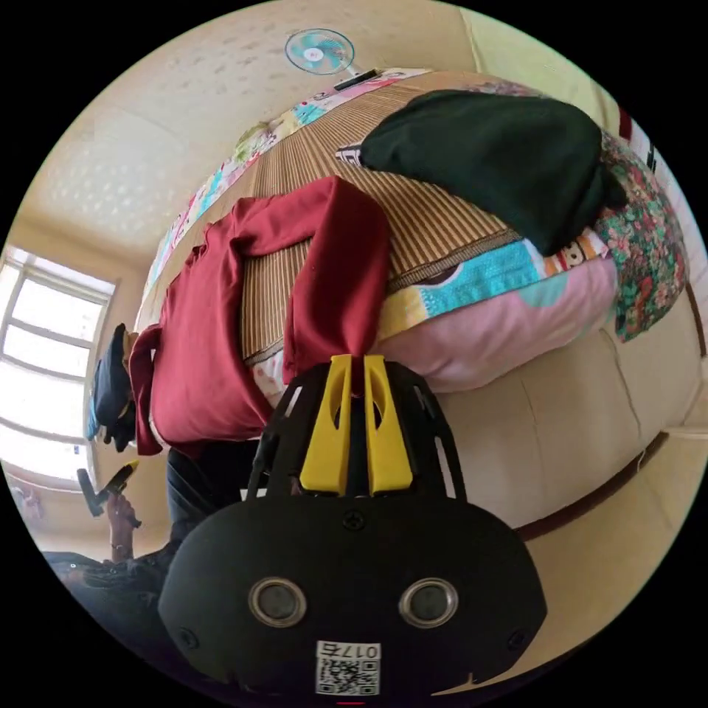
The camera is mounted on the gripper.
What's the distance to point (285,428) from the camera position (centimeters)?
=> 7.5 centimeters
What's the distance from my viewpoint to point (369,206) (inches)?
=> 8.2 inches
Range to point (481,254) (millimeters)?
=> 163 millimeters
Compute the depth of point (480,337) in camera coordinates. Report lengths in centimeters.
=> 18.5 centimeters
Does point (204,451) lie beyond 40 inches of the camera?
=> No
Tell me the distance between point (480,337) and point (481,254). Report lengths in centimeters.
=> 8.3 centimeters
